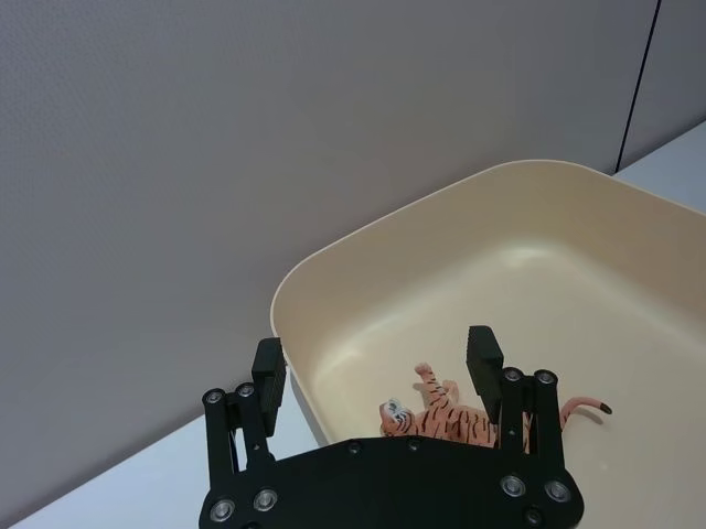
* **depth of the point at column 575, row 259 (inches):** 13
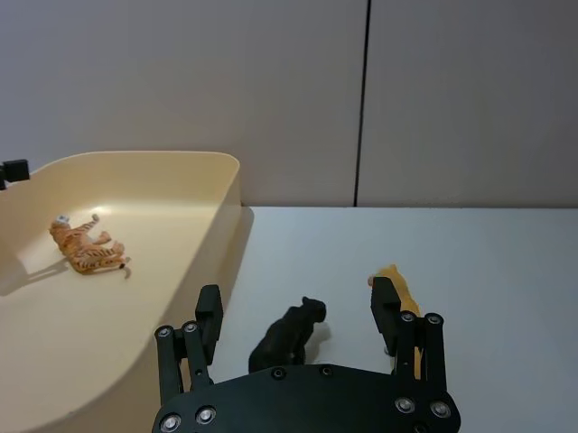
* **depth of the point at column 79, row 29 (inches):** 15
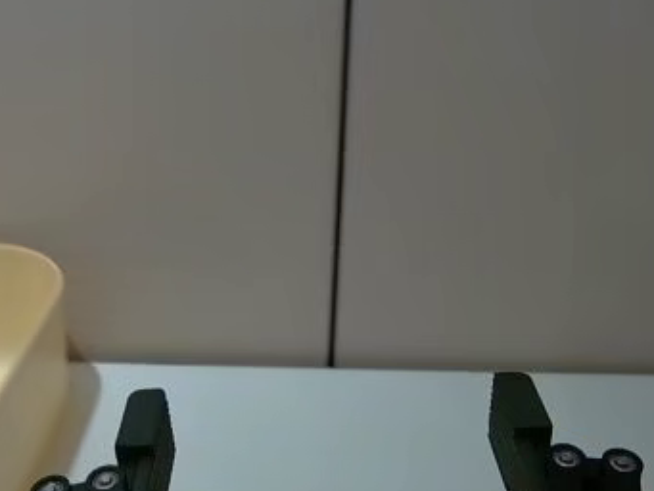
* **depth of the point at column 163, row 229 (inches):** 17
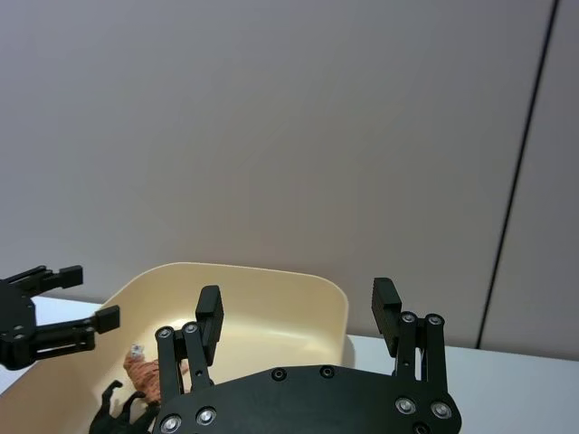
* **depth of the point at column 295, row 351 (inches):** 16
